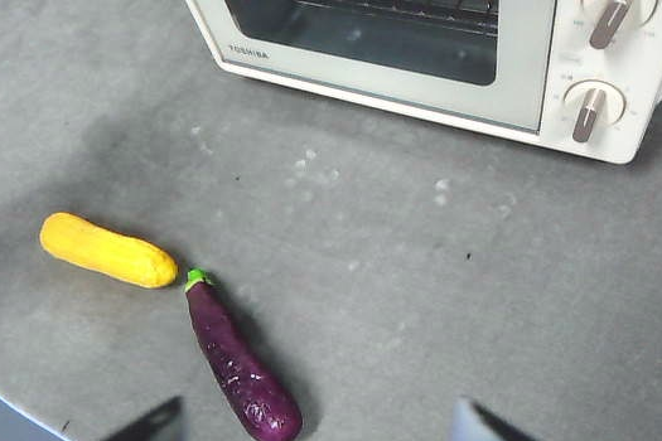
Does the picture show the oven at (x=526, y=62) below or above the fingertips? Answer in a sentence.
In the picture, the oven at (x=526, y=62) is above the fingertips.

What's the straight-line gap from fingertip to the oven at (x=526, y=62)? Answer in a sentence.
The distance from the fingertips to the oven at (x=526, y=62) is 31.6 cm.

